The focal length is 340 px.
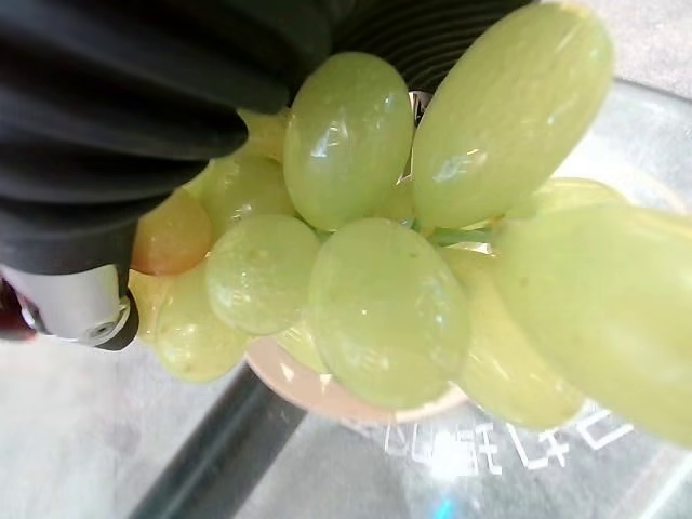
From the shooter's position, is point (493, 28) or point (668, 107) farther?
point (668, 107)

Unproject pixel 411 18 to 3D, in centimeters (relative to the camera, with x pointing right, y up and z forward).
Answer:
(1.5, 4.7, 6.2)

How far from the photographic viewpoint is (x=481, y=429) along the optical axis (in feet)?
0.564

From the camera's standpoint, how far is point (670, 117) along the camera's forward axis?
22.7cm

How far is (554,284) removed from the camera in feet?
0.206

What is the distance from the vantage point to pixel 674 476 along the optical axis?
14.4cm

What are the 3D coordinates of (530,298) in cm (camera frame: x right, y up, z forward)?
(3.8, -0.4, 6.6)

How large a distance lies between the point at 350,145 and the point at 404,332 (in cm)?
3.9

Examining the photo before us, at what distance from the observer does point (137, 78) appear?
0.043 metres

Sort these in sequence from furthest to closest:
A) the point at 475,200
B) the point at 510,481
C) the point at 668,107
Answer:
the point at 668,107 → the point at 510,481 → the point at 475,200

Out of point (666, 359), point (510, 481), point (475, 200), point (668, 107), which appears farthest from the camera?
point (668, 107)

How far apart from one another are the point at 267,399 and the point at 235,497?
1.91 inches

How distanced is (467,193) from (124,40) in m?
0.062

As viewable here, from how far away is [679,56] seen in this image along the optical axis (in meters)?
0.619

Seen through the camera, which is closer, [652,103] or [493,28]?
[493,28]

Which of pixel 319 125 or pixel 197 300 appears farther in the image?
pixel 197 300

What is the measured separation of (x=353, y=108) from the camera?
0.224 feet

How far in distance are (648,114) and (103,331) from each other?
33.6 cm

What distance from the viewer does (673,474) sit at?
0.475 feet

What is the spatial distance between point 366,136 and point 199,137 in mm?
33

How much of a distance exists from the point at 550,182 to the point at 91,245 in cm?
9.5

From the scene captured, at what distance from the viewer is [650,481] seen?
147 millimetres

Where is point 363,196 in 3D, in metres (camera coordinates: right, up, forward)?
(0.008, 0.018, 0.078)
